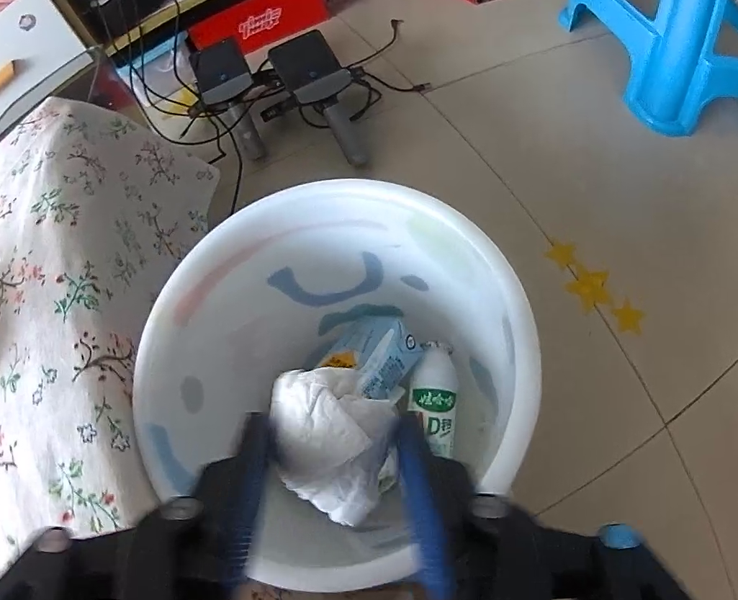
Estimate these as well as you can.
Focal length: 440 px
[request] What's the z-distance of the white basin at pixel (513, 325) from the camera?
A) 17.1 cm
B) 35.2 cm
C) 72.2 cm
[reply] A) 17.1 cm
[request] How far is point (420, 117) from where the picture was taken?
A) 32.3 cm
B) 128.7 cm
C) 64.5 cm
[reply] C) 64.5 cm
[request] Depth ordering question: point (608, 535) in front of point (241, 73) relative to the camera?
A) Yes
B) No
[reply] A) Yes
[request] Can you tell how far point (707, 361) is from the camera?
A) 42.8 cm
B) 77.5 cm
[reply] A) 42.8 cm
